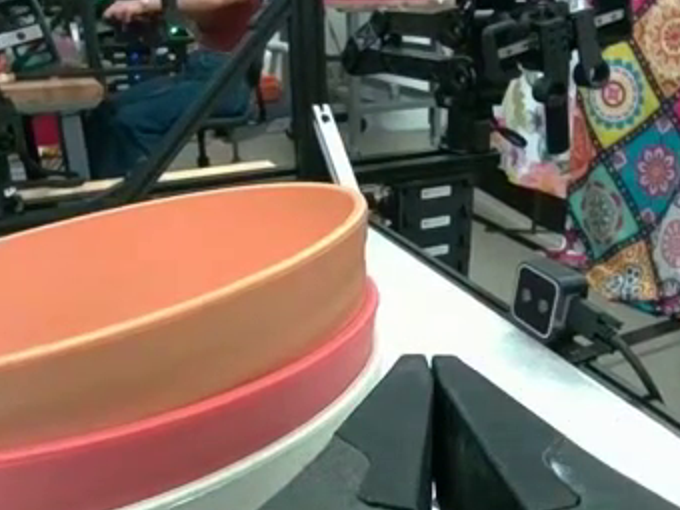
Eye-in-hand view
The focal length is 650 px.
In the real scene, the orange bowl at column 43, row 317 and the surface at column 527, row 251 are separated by 263 centimetres, point to point.
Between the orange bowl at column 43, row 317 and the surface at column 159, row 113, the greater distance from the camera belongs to the surface at column 159, row 113.
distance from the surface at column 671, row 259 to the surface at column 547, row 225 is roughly 70 centimetres
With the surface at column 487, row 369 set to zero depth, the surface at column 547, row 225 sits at 244 centimetres.
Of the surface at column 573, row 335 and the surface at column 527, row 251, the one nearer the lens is the surface at column 573, row 335.
